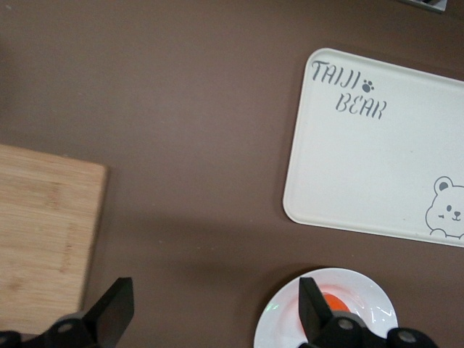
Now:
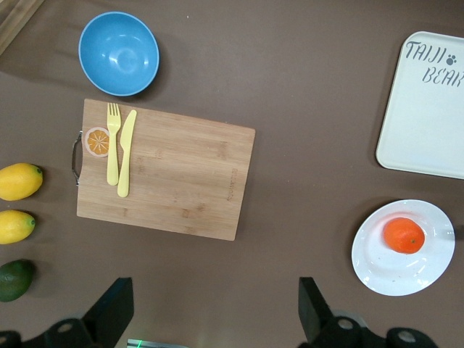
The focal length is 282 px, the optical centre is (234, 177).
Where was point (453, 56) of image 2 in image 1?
[369, 82]
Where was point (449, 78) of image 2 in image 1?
[368, 108]
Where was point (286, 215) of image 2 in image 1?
[158, 293]
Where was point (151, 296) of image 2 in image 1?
out of view
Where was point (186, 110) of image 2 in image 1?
[2, 135]
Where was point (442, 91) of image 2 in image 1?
[362, 123]
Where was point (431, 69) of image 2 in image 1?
[344, 95]
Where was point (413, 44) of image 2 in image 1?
[320, 64]
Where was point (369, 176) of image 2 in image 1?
[276, 234]
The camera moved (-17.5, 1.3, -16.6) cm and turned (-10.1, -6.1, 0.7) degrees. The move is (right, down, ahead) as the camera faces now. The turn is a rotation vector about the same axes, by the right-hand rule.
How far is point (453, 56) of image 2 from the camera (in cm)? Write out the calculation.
Same point in image 1: (369, 82)
Lens distortion: small
With the camera's turn undone = (369, 82) rotated by (10.1, 6.1, -0.7) degrees = (420, 12)
Parallax in y = 12 - 56 = -44 px
Pixels from centre = 12 - 177 = -165 px
Depth = (focal length * move down - pixels from centre * move ahead) / parallax = (282 * 1.3 - (-165) * (-16.6)) / (-44) = (366.6 - 2739) / (-44) = -2372.4 / (-44) = 53.9 cm
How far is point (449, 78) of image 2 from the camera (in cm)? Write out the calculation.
Same point in image 1: (368, 108)
Lens distortion: small
With the camera's turn undone = (368, 108) rotated by (10.1, 6.1, -0.7) degrees = (416, 44)
Parallax in y = 44 - 78 = -34 px
Pixels from centre = 44 - 177 = -133 px
Depth = (focal length * move down - pixels from centre * move ahead) / parallax = (282 * 1.3 - (-133) * (-16.6)) / (-34) = (366.6 - 2207.8) / (-34) = -1841.2 / (-34) = 54.2 cm
